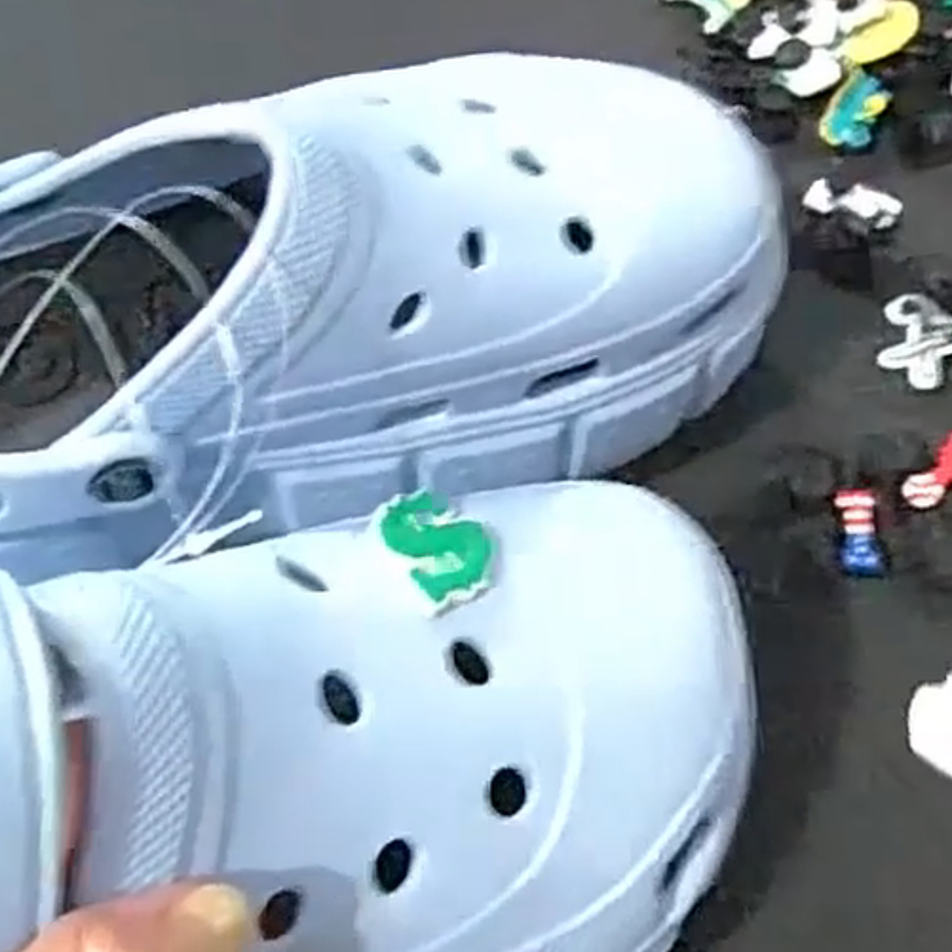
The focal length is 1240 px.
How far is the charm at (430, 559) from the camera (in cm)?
24.2
